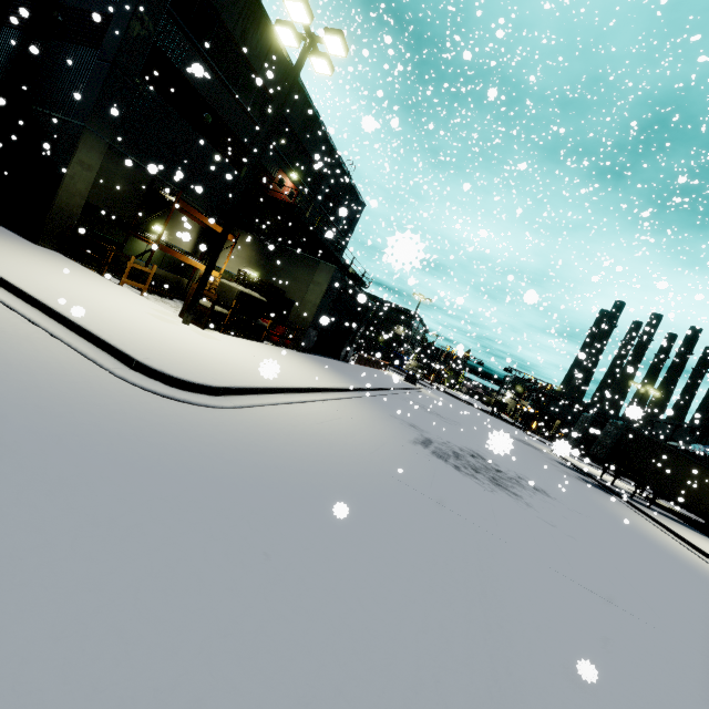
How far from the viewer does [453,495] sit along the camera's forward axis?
24.6 feet

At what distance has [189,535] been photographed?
3016 mm

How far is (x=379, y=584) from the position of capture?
11.5 feet

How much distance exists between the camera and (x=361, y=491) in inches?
218

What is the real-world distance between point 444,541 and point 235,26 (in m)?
23.1

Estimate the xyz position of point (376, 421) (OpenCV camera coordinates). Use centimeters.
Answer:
(70, 217, 1148)

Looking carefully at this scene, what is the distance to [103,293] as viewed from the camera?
1033 cm

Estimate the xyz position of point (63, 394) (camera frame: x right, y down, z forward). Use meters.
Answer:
(-3.56, 0.49, 4.34)

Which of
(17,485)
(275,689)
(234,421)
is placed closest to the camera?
(275,689)

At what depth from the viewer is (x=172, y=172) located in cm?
1733

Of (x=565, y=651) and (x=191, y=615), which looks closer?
(x=191, y=615)

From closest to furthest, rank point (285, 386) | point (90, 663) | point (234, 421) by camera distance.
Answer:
point (90, 663)
point (234, 421)
point (285, 386)

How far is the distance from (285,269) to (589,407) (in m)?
80.9

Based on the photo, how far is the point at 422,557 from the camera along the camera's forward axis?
4.41m

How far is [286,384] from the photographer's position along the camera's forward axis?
30.1 ft

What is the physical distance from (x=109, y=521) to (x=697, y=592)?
13.0 m

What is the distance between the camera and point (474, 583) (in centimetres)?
439

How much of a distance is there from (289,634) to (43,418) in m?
3.31

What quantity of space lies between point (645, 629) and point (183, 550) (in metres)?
6.73

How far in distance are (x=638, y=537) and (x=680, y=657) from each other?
948 centimetres

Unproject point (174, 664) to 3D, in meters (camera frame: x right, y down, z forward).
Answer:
(-1.02, 1.76, 2.02)

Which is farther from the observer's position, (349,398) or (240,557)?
(349,398)

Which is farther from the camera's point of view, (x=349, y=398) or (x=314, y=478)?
(x=349, y=398)
